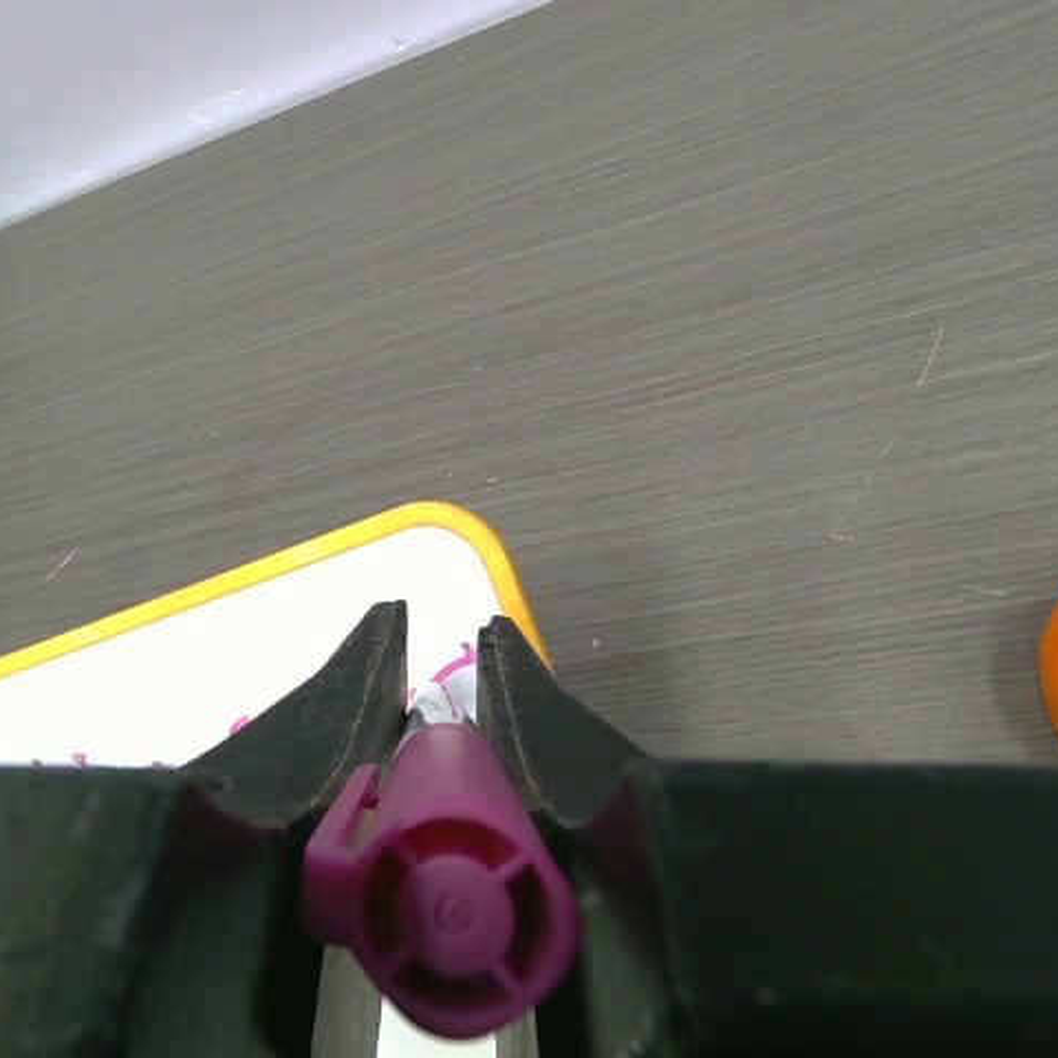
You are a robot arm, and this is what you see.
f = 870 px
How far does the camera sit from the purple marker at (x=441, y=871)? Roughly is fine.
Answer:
The camera is 0.06 meters from the purple marker at (x=441, y=871).
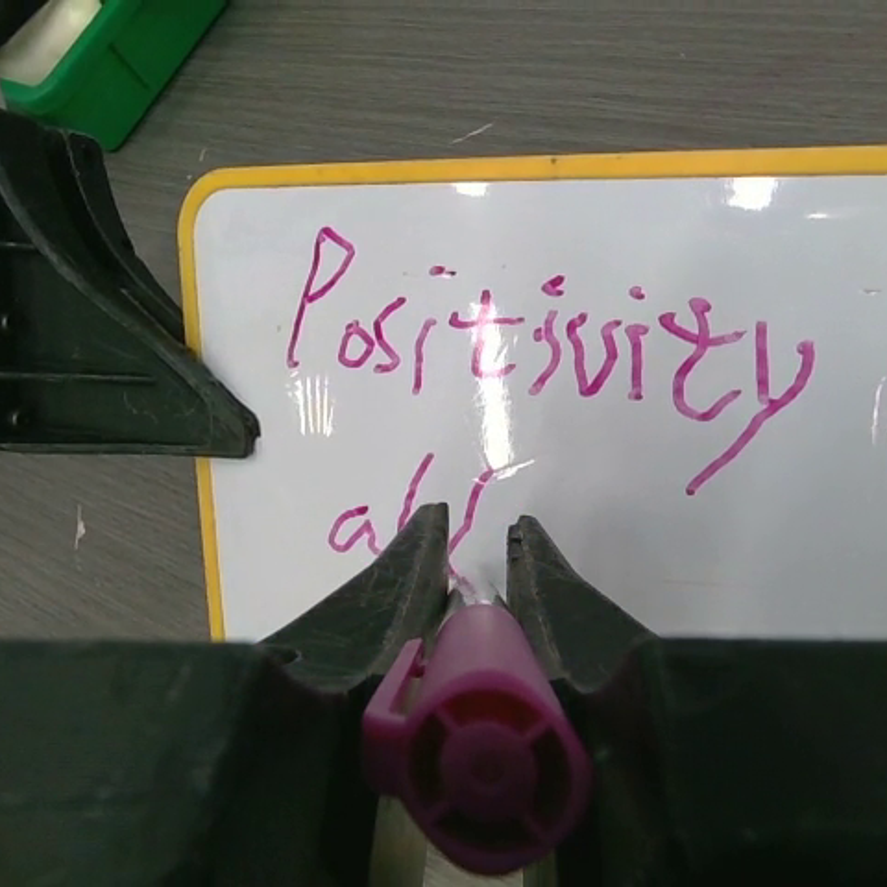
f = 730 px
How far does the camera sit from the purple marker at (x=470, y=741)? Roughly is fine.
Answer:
The camera is 0.06 meters from the purple marker at (x=470, y=741).
